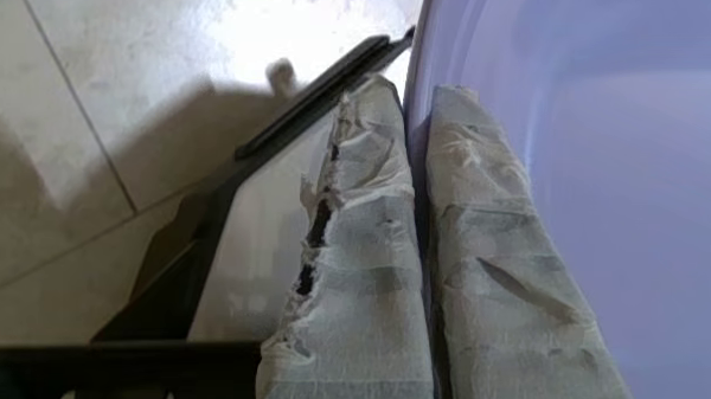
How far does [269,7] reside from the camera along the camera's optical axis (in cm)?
68.4

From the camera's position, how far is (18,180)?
24.38 inches

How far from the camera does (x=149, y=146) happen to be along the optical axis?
65.8cm

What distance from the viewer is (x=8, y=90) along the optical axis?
1.990ft

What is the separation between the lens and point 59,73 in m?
0.621

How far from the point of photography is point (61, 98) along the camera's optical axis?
62.4cm

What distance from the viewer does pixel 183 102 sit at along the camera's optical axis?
0.665 meters

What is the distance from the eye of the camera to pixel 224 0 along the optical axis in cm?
66.7

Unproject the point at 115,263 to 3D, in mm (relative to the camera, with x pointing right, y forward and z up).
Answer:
(-205, 660, -54)

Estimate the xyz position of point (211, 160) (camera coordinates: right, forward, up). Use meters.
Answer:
(-0.128, 0.684, 0.035)

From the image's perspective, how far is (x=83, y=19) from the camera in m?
0.622
